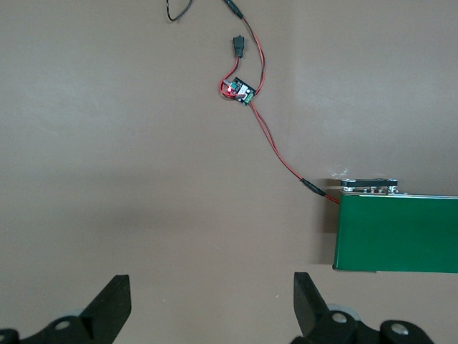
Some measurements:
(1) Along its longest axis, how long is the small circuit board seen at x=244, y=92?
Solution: Looks like 1.9 inches.
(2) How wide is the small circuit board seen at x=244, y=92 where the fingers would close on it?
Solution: 1.4 inches
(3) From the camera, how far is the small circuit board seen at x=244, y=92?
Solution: Around 21.3 inches.
